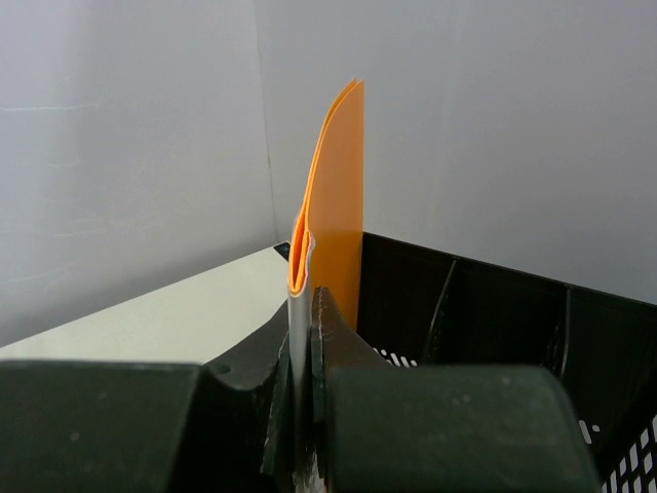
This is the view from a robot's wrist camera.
(1) Estimate how far from the lens point (253, 145) is. (Unit: inches) Tell me briefly.
Solution: Its depth is about 29.0 inches.
(2) what depth is point (204, 169) at
(Unit: inches) Tell me briefly.
Solution: It's roughly 27.7 inches from the lens.
(3) Work out how far point (477, 185) is from the camera's viewpoint. (Unit: inches) Tell me briefly.
Solution: 16.7 inches, roughly.
